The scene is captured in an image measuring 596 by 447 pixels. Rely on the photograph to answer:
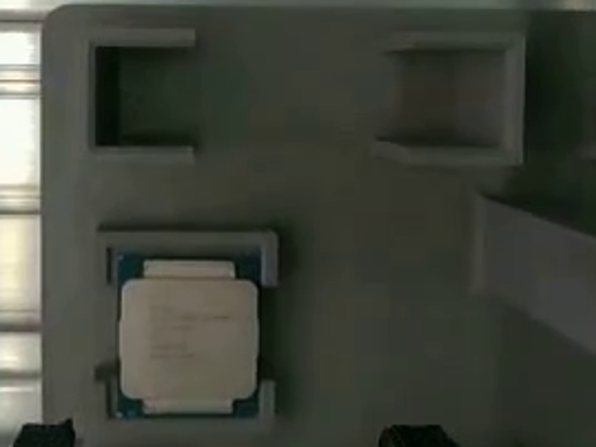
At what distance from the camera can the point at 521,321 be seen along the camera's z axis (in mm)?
309

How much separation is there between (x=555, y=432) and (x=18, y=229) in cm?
19.2

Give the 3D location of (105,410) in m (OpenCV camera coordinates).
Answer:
(-0.061, 0.059, 0.280)

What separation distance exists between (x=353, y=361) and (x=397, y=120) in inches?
3.18

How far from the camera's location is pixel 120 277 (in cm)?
27.1

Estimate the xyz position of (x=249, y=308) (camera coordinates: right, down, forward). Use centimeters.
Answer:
(-1.6, 2.6, 27.7)

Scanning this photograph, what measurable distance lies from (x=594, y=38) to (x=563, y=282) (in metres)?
0.096

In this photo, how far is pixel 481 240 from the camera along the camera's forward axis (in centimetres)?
29.8

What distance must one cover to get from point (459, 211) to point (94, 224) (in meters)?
0.119

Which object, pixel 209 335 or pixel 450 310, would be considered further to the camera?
pixel 450 310

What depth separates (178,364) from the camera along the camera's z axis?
276 millimetres

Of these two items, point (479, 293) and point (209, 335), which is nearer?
point (209, 335)

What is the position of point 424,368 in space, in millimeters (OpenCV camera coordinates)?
(41, 47, 306)

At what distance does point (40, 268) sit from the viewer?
11.19 inches

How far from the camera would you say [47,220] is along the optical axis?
0.906ft

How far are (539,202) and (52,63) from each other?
0.166 metres

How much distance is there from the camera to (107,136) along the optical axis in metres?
0.251

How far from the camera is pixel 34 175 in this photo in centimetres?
27.9

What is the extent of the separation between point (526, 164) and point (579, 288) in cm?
7.5

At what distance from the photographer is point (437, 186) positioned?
29.6cm
